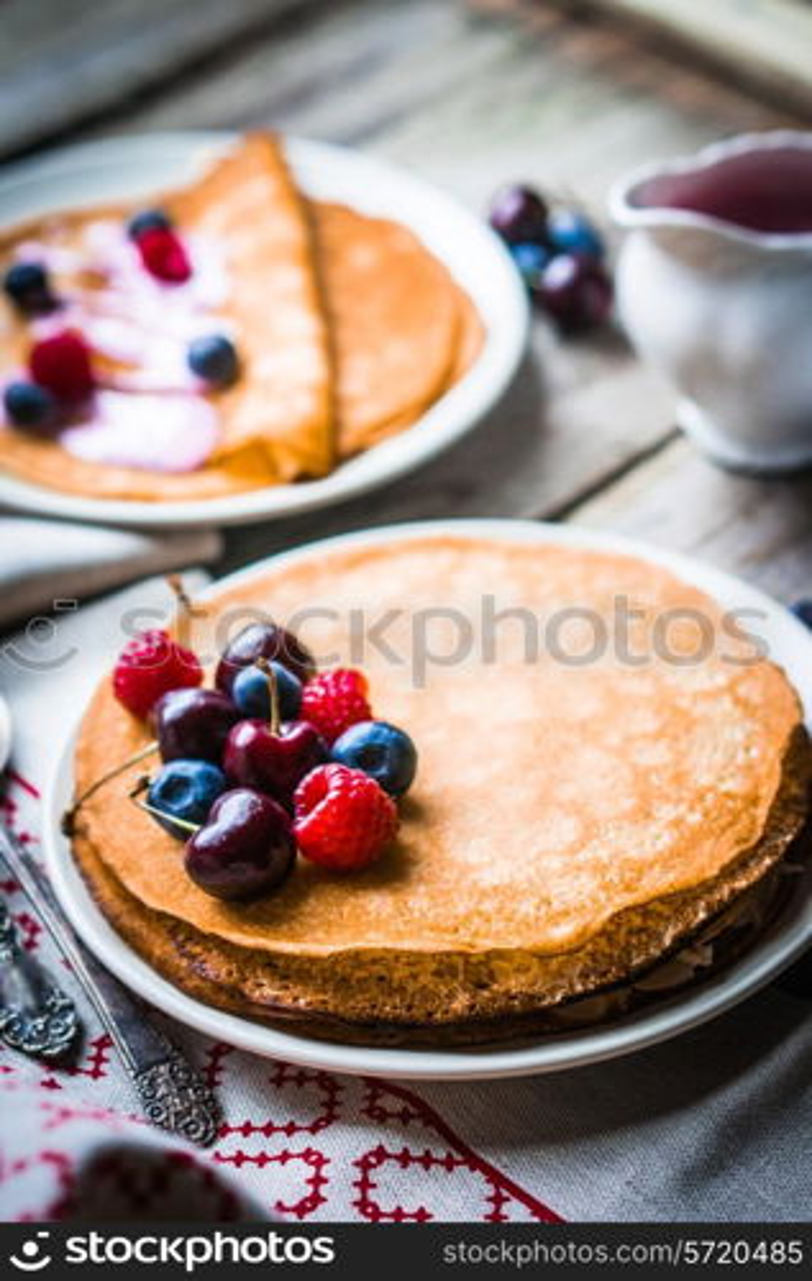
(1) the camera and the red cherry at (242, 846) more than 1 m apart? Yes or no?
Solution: No.
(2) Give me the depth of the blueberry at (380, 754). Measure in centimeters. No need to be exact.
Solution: 49 cm.
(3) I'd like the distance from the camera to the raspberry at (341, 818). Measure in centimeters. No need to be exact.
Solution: 48 cm.
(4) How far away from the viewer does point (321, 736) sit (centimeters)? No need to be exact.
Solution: 50 cm.
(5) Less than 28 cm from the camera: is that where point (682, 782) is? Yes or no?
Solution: No.
